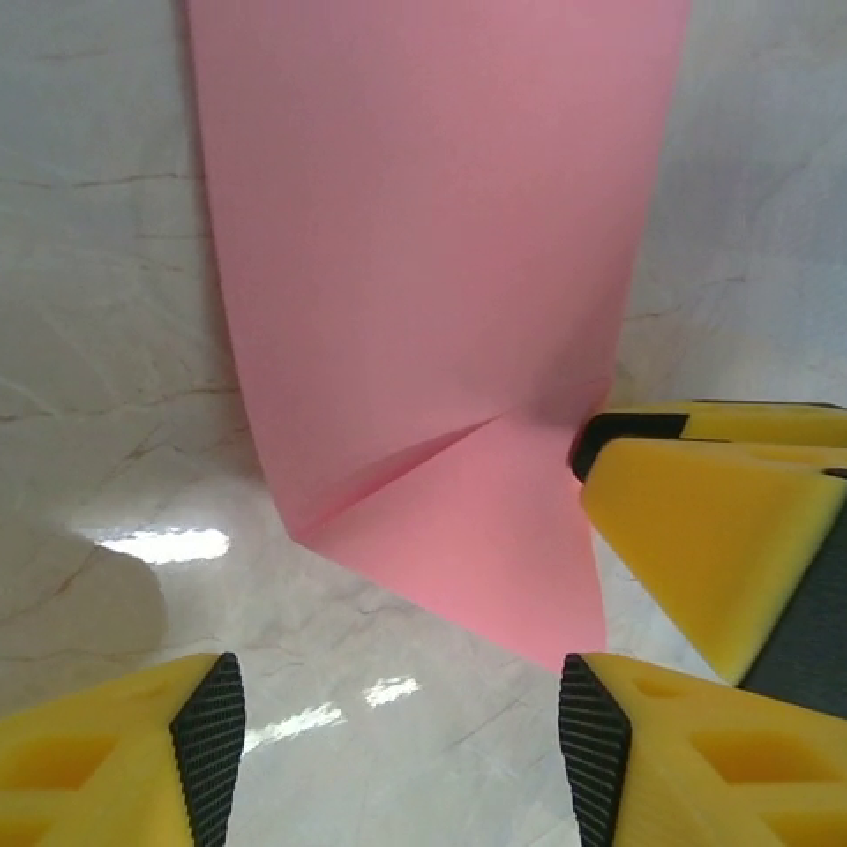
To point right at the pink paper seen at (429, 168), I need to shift 0.5 cm right and 6.2 cm up.
